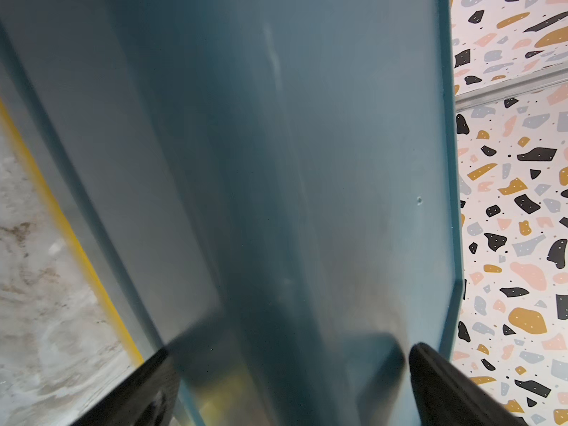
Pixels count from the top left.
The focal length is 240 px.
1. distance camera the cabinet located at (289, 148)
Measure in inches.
I'd say 1.9in.
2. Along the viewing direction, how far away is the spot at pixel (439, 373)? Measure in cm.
The camera is 7.1cm from the spot at pixel (439, 373).
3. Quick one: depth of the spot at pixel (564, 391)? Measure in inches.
18.8in.
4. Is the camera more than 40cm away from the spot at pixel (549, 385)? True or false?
True
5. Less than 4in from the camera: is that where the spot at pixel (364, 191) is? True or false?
True
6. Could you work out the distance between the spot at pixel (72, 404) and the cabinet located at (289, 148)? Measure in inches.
They're about 10.4in apart.
